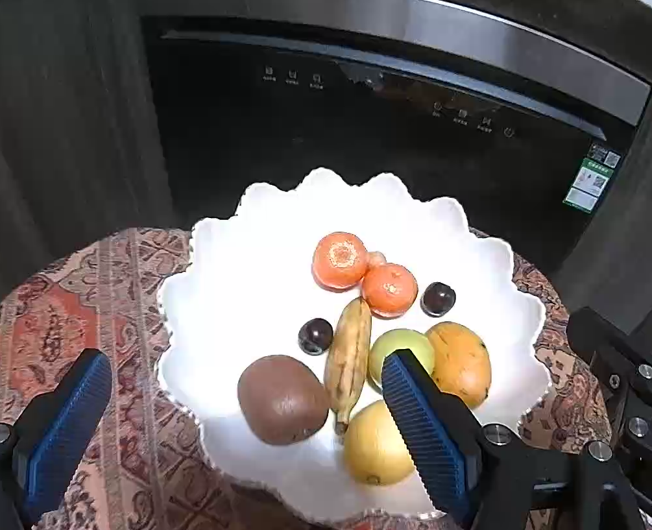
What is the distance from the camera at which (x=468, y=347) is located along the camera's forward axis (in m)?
0.284

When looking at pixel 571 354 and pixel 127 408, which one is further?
pixel 571 354

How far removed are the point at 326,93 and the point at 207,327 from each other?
0.286m

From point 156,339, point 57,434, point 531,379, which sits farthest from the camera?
point 156,339

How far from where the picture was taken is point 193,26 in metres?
0.386

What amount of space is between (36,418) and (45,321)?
0.968 feet

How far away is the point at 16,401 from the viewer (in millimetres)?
240

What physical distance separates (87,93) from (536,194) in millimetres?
565

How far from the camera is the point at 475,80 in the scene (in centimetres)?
36.0

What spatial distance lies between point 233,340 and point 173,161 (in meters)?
0.371

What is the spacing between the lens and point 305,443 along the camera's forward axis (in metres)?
0.260

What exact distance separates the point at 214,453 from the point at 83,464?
121 millimetres

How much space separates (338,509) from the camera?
192mm

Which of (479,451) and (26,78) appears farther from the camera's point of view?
(26,78)

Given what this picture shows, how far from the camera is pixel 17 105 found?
301 millimetres

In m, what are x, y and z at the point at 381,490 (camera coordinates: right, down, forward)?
(0.040, 0.140, 0.220)

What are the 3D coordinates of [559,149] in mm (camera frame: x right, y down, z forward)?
(265, -119, 374)

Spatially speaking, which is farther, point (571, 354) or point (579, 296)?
point (579, 296)

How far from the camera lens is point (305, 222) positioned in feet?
1.161

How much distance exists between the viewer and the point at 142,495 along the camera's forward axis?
223mm

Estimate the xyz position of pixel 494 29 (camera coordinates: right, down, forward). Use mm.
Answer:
(172, -215, 308)

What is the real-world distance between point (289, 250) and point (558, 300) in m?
0.292

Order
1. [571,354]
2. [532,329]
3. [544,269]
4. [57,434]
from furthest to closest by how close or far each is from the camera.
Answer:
1. [544,269]
2. [571,354]
3. [532,329]
4. [57,434]
